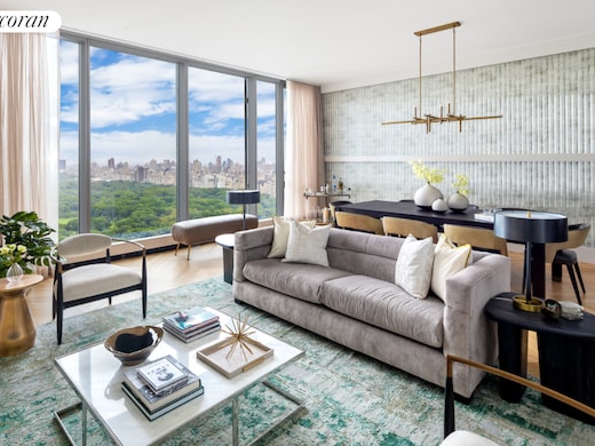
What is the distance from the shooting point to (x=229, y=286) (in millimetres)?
4308

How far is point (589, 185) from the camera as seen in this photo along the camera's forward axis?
5.17 metres

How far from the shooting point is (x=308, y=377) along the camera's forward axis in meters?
2.48

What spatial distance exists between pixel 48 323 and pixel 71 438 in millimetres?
1762

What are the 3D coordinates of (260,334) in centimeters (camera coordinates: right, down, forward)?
(-21, 65, 227)

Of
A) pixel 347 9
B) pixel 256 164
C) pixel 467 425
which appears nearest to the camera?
pixel 467 425

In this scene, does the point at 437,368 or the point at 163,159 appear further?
the point at 163,159

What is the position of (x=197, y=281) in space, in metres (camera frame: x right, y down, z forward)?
(-1.14, 0.68, 4.50)

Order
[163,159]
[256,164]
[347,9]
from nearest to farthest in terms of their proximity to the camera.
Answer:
[347,9], [163,159], [256,164]

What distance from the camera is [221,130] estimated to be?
6.94m

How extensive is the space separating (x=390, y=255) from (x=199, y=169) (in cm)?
433

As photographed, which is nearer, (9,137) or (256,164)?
(9,137)

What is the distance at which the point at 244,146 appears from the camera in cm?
733

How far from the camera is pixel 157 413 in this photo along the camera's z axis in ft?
5.17

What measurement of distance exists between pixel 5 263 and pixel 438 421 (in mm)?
3117

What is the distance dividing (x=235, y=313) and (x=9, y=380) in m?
1.64

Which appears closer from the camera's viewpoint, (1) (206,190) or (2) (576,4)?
(2) (576,4)

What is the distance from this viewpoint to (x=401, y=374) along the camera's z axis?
2497 millimetres

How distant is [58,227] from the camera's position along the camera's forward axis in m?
4.96

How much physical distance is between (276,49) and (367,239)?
12.1 feet

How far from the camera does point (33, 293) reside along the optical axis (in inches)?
163

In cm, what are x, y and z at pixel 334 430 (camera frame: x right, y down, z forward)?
(19, 107, 199)

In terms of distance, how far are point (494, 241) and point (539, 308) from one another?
1.62 meters
